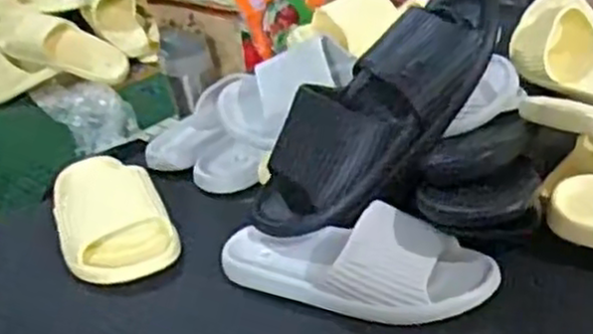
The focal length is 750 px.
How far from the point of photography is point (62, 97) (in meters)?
1.44

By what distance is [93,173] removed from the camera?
2.916 ft

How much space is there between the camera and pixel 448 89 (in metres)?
0.73

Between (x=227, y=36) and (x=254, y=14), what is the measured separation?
0.10 meters

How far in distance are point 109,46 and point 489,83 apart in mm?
961

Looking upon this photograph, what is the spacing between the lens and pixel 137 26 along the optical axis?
168.4cm

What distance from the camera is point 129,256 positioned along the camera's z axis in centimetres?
78.5

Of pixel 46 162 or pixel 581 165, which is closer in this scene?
pixel 581 165

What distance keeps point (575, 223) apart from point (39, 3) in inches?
51.05

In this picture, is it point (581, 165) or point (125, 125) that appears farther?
point (125, 125)

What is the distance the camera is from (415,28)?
2.487 feet

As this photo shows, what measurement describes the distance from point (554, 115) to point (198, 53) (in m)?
0.53

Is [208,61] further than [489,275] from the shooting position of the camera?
Yes

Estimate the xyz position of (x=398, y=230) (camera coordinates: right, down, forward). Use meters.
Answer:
(0.093, 0.057, 0.672)

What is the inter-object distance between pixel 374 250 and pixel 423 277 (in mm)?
50

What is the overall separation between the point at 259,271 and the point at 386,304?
5.61 inches

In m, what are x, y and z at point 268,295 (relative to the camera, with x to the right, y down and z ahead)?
(-0.025, 0.125, 0.736)

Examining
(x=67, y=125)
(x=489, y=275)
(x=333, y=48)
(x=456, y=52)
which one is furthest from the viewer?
(x=67, y=125)

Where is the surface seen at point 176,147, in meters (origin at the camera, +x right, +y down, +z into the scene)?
(-0.145, -0.024, 0.967)

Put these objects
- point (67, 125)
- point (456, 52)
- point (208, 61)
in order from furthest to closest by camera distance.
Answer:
point (67, 125) → point (208, 61) → point (456, 52)

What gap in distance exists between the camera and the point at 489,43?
2.392 ft

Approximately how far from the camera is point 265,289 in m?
0.73

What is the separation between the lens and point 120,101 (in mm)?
1400
